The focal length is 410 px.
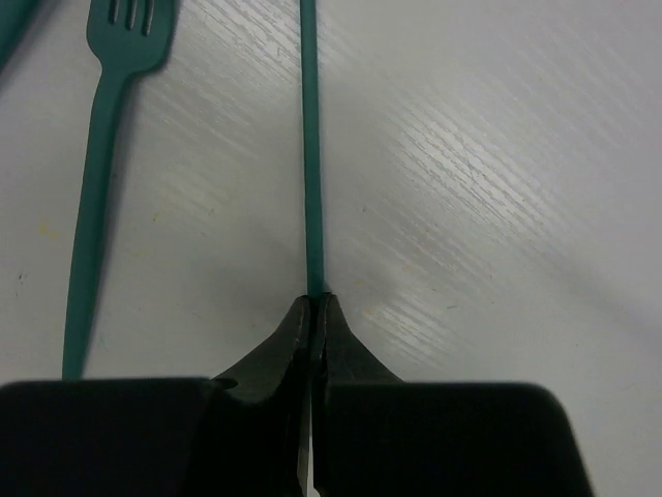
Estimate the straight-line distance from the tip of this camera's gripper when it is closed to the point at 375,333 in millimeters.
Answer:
25

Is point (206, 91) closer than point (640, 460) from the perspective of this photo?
Yes

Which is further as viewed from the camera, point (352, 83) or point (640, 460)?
point (640, 460)

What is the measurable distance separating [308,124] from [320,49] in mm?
22

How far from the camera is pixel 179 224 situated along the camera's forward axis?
138mm

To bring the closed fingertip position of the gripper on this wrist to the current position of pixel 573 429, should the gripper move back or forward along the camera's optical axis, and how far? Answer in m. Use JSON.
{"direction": "forward", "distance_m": 0.025}

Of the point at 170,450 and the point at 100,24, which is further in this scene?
the point at 100,24

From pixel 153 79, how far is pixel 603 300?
17.6cm

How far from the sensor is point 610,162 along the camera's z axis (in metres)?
0.137

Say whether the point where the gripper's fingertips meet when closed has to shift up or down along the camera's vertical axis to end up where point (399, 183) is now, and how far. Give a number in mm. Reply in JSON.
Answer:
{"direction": "up", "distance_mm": 42}

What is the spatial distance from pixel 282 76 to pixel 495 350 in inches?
4.98

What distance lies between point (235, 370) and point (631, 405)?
176 mm

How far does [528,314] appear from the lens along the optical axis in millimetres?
155

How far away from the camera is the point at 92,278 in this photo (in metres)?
0.141

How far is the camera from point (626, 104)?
0.428 ft

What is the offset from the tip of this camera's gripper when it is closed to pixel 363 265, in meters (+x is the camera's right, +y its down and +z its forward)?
(0.016, -0.014, -0.003)

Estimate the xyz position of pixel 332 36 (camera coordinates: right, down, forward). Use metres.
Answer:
(0.000, -0.064, 0.121)

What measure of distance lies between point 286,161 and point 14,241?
0.097 m

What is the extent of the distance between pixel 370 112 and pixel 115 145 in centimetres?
8.1

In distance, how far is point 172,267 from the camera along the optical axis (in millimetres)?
143

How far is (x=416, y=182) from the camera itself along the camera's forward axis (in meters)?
0.137

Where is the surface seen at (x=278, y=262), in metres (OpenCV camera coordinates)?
(-0.019, 0.004, 0.144)

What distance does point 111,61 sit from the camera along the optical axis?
0.120m

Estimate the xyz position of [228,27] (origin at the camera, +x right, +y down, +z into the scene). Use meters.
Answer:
(-0.031, -0.066, 0.119)

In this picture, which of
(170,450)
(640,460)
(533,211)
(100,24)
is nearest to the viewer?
(170,450)

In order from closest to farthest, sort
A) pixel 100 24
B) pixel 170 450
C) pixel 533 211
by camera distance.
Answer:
1. pixel 170 450
2. pixel 100 24
3. pixel 533 211

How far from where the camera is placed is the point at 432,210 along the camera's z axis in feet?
0.459
